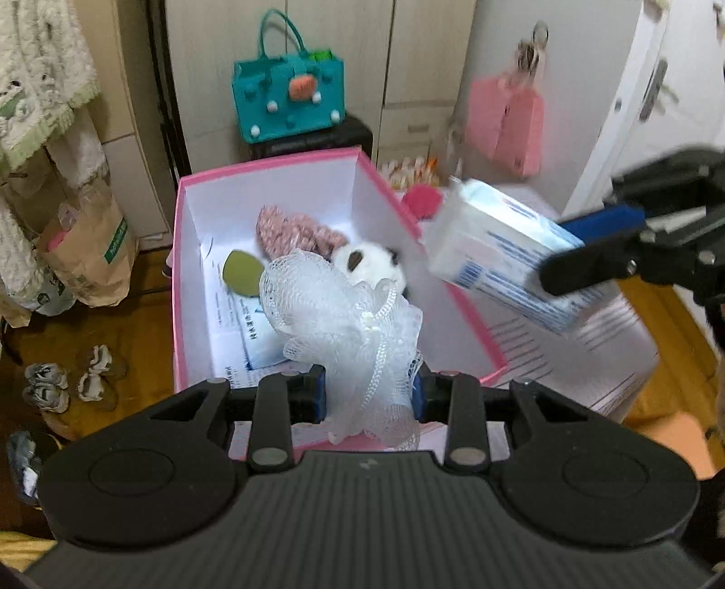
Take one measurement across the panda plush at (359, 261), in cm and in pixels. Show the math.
Physical size ≈ 6.9 cm
Edges: (330, 254), (404, 273)
Size in the image = √((404 − 330)² + (273 − 254)²) = 76 px
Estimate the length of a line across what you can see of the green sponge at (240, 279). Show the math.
Physical size ≈ 4.2 cm
Edges: (238, 295), (246, 252)
Size in the image = √((246 − 238)² + (295 − 252)²) = 44 px
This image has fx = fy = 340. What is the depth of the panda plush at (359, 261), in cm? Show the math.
Depth = focal length × physical size ÷ size in the image = 340 × 6.9 ÷ 76 = 30.9 cm
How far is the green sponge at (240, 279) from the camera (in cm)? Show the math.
Depth = focal length × physical size ÷ size in the image = 340 × 4.2 ÷ 44 = 32.5 cm
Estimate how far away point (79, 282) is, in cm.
71.7
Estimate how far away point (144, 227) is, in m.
1.096
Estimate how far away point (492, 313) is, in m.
0.358
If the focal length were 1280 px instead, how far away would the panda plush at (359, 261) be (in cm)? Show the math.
Depth = focal length × physical size ÷ size in the image = 1280 × 6.9 ÷ 76 = 116.2 cm
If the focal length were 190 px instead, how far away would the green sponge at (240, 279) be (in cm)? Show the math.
Depth = focal length × physical size ÷ size in the image = 190 × 4.2 ÷ 44 = 18.1 cm
